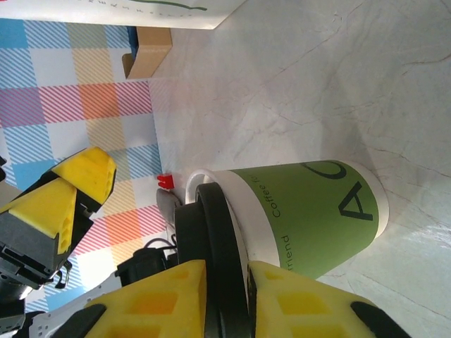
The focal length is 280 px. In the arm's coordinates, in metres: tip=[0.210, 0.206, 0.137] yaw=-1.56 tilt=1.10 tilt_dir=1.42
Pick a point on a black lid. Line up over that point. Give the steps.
Black lid: pixel (212, 240)
Going straight down, the gripper lands at: (438, 199)
Gap right in the picture ≈ -0.018 m
Gap up in the picture ≈ 0.002 m
Picture right, in the arm's axes = (cos(yaw), sin(yaw)) = (cos(-1.56), sin(-1.56)) = (0.011, -1.000)
Picture up, in the arm's axes = (-sin(yaw), cos(yaw)) = (1.000, 0.011)
Move = gap right × picture right + gap up × picture up = -0.018 × (0.011, -1.000) + 0.002 × (1.000, 0.011) = (0.002, 0.018) m
Goal = tip + move = (0.210, 0.206) + (0.002, 0.018) = (0.212, 0.224) m
Distance to move = √(0.002² + 0.018²) = 0.018 m
Lined up before the move (within 0.02 m)? 0.018 < 0.02, so yes
